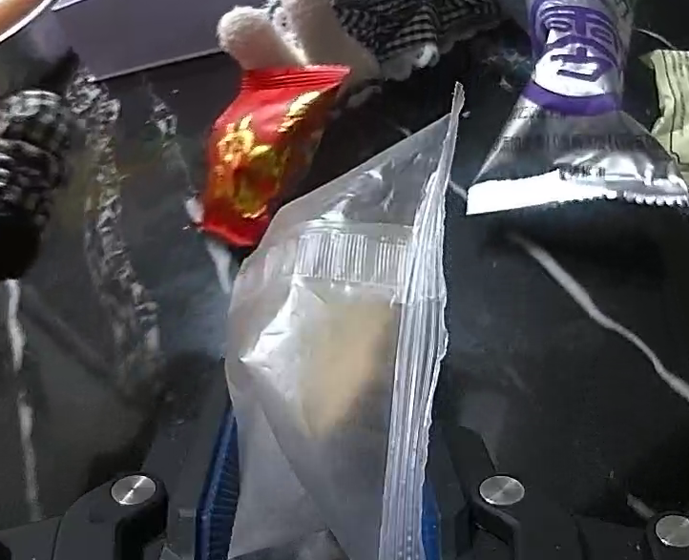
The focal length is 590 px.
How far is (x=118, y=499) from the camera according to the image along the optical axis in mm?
77

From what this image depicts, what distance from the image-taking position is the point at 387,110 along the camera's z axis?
235 mm

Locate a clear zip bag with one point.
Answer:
(349,325)

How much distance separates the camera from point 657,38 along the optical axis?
8.48 inches

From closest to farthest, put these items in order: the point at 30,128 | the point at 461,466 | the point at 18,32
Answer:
the point at 461,466, the point at 30,128, the point at 18,32

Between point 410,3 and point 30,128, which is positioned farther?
point 410,3

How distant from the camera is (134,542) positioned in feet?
0.237

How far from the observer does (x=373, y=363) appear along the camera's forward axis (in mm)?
92

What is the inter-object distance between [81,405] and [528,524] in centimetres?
16.4

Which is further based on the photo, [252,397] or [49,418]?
[49,418]

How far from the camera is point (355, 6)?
0.207 m

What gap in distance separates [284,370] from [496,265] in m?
0.100

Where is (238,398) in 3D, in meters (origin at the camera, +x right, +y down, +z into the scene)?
(-0.018, 0.021, 0.100)

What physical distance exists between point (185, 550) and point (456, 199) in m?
0.151

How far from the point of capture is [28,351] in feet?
0.694

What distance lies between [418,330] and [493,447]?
0.225ft

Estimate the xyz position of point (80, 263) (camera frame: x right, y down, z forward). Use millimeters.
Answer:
(-113, -5, 234)

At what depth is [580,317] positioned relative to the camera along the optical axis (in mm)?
157

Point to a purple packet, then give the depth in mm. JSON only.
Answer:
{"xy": [578, 87], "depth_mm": 153}
